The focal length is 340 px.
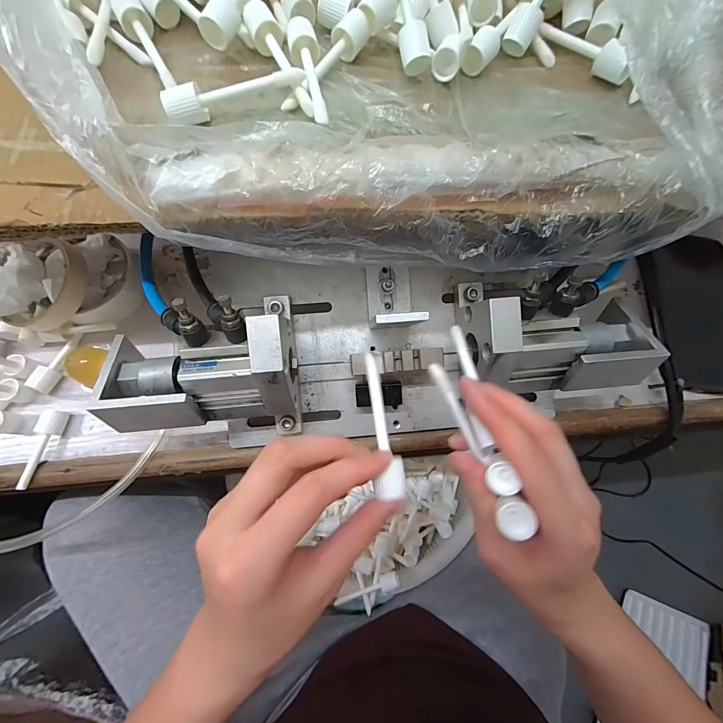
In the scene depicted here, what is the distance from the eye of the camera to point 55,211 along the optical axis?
0.188 metres

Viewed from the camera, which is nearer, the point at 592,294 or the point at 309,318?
the point at 592,294

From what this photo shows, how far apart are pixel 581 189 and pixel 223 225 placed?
0.200 m

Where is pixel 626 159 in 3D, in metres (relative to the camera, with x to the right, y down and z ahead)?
(0.148, -0.113, 0.188)

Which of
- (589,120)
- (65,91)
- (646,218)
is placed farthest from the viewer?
(589,120)

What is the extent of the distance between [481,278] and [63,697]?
0.751 metres

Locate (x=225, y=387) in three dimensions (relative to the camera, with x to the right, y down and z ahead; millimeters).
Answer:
(-90, 17, 222)

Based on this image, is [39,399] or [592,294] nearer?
[592,294]

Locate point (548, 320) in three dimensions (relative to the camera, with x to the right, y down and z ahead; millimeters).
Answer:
(128, -28, 230)

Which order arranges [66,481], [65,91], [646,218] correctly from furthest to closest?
[66,481] → [646,218] → [65,91]

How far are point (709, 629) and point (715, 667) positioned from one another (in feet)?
0.284

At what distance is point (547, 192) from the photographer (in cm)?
18.7

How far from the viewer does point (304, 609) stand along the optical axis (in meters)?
0.152

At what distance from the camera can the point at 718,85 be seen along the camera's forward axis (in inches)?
6.73

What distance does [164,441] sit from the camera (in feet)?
0.944

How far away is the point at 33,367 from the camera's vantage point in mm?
293

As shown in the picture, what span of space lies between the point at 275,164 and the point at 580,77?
22.4 centimetres

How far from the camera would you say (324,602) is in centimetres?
15.9

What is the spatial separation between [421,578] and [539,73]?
0.504 meters

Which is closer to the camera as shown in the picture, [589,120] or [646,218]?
[646,218]

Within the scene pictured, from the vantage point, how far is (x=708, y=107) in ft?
0.567

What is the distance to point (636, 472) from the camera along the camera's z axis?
41.06 inches
